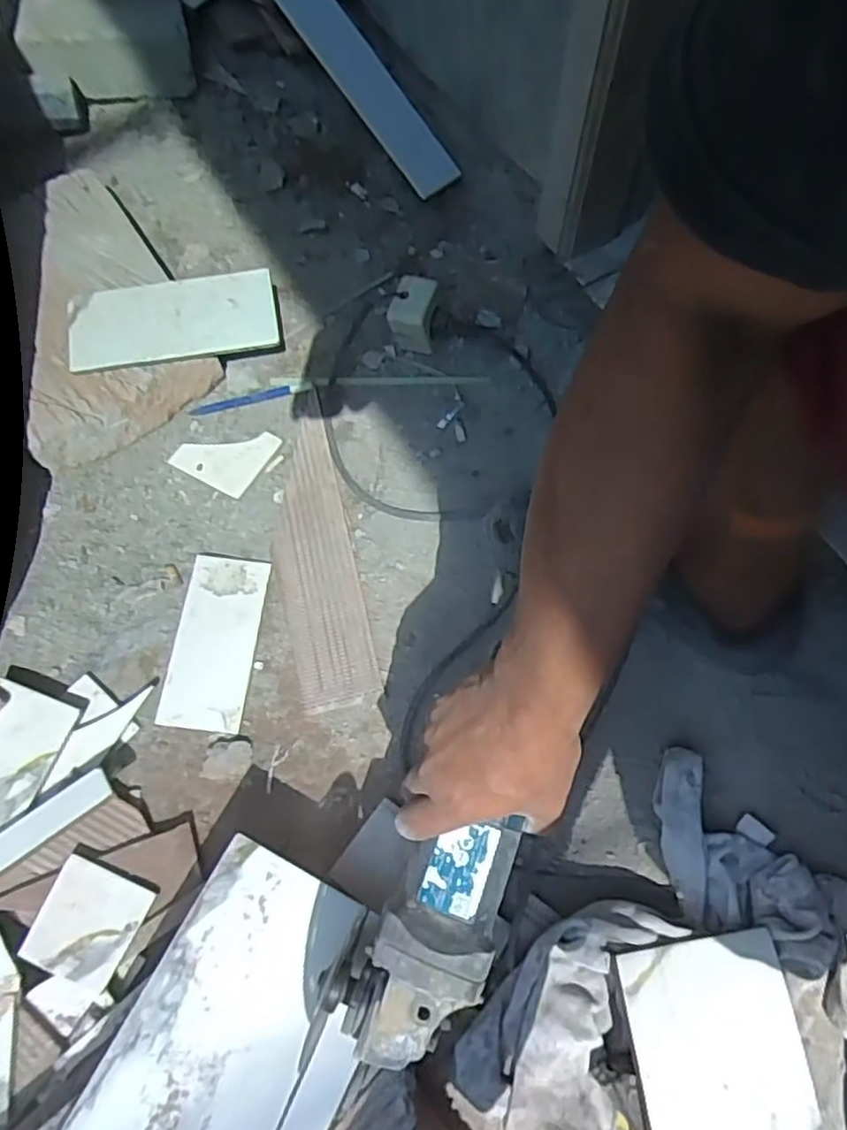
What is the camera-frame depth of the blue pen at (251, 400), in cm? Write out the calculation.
Opposite edges: (190, 413), (309, 384)
Real span across the line of sight ≈ 13.2 cm
Span in the image = √((309 - 190)² + (413 - 384)²) = 122 px
Focal length ≈ 700 px
Depth = focal length × real span / span in the image = 700 × 13.2 / 122 = 75.7 cm
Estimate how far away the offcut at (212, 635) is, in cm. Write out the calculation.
Opposite edges: (231, 558), (196, 731)
Real span across the line of sight ≈ 16.5 cm
Span in the image = √((231 - 196)² + (731 - 558)²) = 177 px
Depth = focal length × real span / span in the image = 700 × 16.5 / 177 = 65.3 cm
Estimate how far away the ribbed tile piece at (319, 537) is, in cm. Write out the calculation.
Opposite edges: (309, 397), (373, 700)
Real span across the line of sight ≈ 30.4 cm
Span in the image = √((373 - 309)² + (700 - 397)²) = 310 px
Depth = focal length × real span / span in the image = 700 × 30.4 / 310 = 68.6 cm
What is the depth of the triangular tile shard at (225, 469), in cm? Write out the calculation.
Opposite edges: (167, 461), (271, 461)
Real span across the line of sight ≈ 10.9 cm
Span in the image = 271 - 167 = 104 px
Depth = focal length × real span / span in the image = 700 × 10.9 / 104 = 73.4 cm
